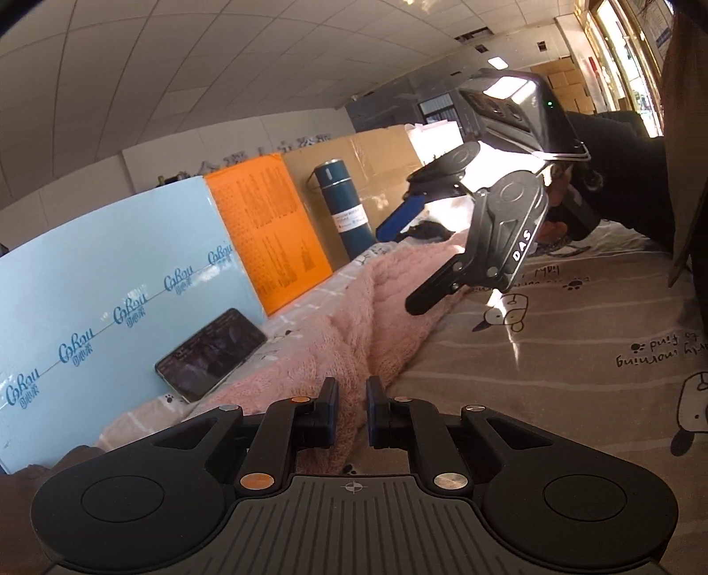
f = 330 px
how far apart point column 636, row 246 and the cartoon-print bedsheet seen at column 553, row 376 Somewhere around 225 mm.
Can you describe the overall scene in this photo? A black gripper in the foreground faces a surface covered with a cartoon-print cloth, where a crumpled pink cloth lies. A light blue box, an orange panel, a dark blue cylinder and cardboard stand behind it, while a second gripper-like device is held on the right. The room has a panelled ceiling with lights.
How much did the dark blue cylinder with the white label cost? The photo can't tell us what the cylinder cost.
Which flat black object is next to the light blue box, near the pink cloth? A black device that looks like a smartphone is next to the light blue box.
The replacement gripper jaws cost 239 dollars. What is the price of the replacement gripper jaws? The replacement gripper jaws cost 239 dollars.
